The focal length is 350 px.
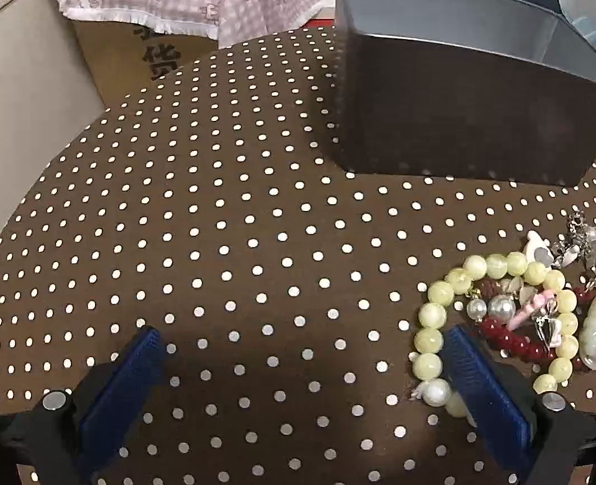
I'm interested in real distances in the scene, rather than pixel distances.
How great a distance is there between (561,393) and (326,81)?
205 mm

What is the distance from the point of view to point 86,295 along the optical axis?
0.413 ft

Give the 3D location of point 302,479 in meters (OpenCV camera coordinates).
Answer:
(0.001, 0.075, 0.092)

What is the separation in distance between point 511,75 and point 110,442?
17.3 cm

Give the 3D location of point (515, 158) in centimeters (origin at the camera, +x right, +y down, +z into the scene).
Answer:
(10.3, -3.9, 13.8)

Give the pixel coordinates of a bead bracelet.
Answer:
(434, 310)

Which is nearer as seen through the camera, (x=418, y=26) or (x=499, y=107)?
(x=499, y=107)

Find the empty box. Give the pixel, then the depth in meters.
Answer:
(473, 113), 0.119 meters

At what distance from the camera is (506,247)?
0.436 feet

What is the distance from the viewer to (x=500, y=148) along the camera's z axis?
13.4 cm

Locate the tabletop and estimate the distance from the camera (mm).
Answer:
[203, 248], 137 mm

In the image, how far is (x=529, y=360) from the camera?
105mm

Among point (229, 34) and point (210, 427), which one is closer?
point (210, 427)

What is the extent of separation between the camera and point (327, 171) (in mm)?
156

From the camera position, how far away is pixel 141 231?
14.1cm

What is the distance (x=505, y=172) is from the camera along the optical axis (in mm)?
147

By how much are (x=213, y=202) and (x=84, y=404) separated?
0.331ft

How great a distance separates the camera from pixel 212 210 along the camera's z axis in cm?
14.6

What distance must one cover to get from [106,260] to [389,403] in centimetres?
12.5

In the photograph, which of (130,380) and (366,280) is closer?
(130,380)
